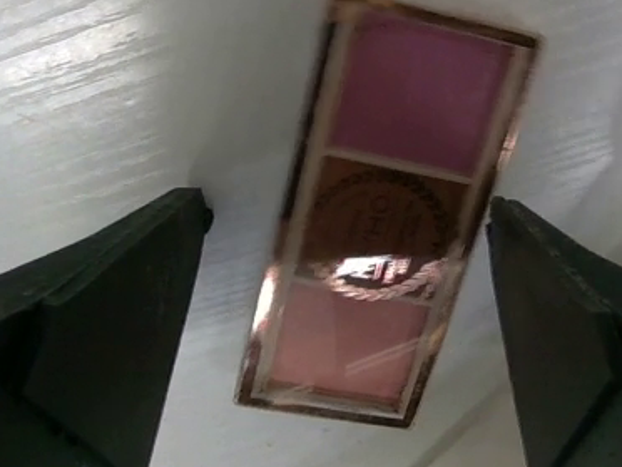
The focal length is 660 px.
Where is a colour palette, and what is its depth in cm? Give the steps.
Pixel: (418, 89)
Edge pixels: (285, 194), (472, 239)
Size in the image = √((472 - 285)² + (239 - 194)²) = 192 px
Physical size ≈ 4.5 cm
Depth = focal length · physical size / size in the image = 660 · 4.5 / 192 = 15.5 cm
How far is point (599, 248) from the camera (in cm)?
16.2
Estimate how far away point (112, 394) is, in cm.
9.8
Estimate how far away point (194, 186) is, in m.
0.150
